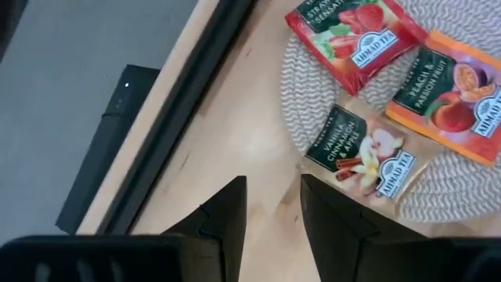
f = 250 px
what sideways move puts the gripper in line with the tea packet at pixel (x=444, y=104)? Roughly is fine. Answer: right by 11 cm
How far ahead of the fingertips is the tea packet at pixel (x=444, y=104), measured along the gripper's pointing direction? Roughly is fine. Answer: 7 cm
